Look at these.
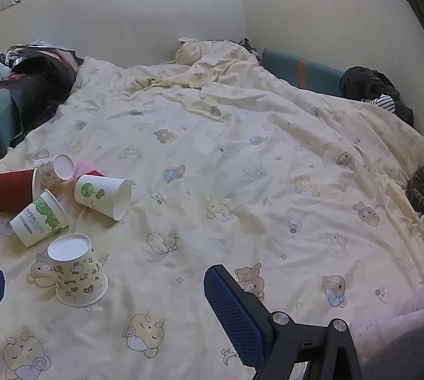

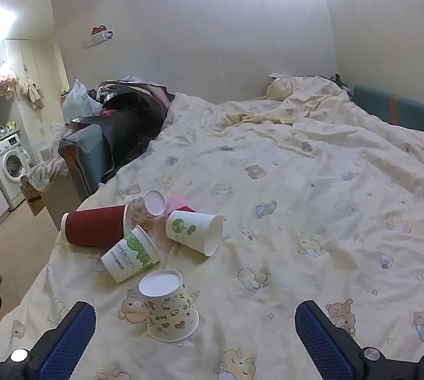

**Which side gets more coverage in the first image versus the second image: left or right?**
Right.

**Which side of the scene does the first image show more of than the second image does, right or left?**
Right.

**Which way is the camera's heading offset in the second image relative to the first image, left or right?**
Left.

